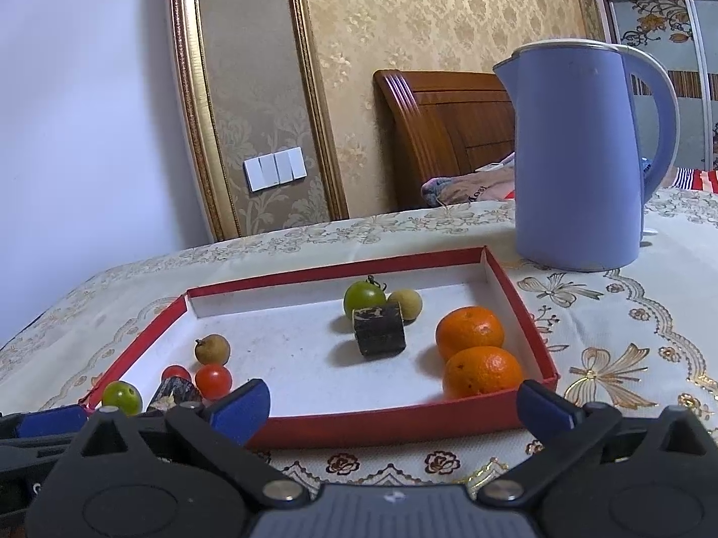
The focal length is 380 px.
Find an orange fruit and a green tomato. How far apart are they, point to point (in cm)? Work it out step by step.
Orange fruit: pixel (478, 370), depth: about 18.7 cm
Green tomato: pixel (366, 293), depth: about 30.1 cm
Offset across the image: about 7.6 cm
Depth offset = 30.1 - 18.7 = 11.4 cm
Total distance = sqrt(offset across the image^2 + depth offset^2) = sqrt(7.6^2 + 11.4^2) = 13.7 cm
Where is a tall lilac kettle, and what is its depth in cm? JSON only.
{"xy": [584, 188], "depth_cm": 32.1}
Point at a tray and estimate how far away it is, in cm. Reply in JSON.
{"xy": [287, 329], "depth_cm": 33.1}
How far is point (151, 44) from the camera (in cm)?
72.3
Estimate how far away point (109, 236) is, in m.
0.805
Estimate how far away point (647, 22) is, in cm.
208.8
